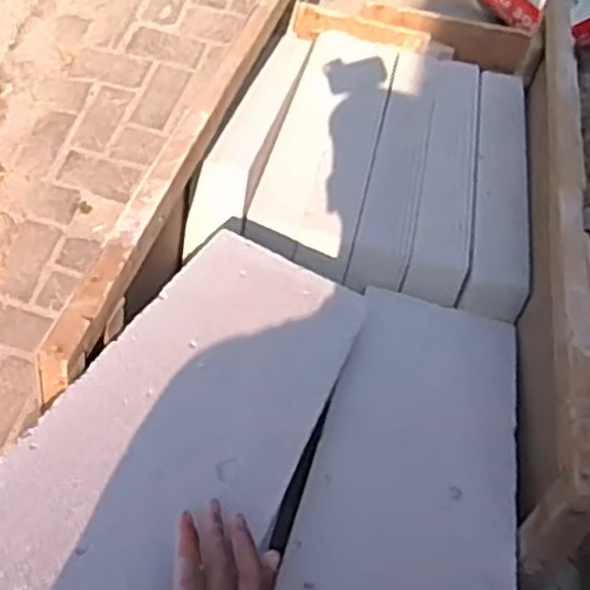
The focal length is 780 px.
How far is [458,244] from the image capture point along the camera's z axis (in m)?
1.056

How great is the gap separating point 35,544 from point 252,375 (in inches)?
11.10

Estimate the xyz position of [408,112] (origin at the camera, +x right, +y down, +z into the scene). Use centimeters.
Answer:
(18.3, -29.9, 130.5)

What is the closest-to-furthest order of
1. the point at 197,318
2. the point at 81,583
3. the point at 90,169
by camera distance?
the point at 81,583, the point at 197,318, the point at 90,169

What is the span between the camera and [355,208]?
108.4cm

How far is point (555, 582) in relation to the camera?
0.718 meters

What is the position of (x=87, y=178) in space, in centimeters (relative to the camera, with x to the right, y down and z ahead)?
(-48.7, -27.1, 179.3)

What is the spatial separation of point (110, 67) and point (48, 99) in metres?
0.175

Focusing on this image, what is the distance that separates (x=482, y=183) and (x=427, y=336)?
0.331 metres

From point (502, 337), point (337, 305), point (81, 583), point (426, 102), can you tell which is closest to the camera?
point (81, 583)

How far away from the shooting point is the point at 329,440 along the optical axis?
0.777m

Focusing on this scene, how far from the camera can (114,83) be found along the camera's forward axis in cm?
191.6

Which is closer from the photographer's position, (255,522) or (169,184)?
(255,522)

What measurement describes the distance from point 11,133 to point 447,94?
3.522 feet

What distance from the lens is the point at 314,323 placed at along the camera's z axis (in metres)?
0.841

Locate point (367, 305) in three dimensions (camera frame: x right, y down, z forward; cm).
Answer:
(8.2, 1.3, 91.4)

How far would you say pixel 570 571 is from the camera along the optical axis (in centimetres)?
71.3

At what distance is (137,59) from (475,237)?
1.205m

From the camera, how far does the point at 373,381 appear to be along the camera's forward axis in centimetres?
83.9

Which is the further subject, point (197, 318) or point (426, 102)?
point (426, 102)

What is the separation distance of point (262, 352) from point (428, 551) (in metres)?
0.239

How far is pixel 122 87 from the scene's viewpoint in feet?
6.272

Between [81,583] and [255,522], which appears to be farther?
[255,522]
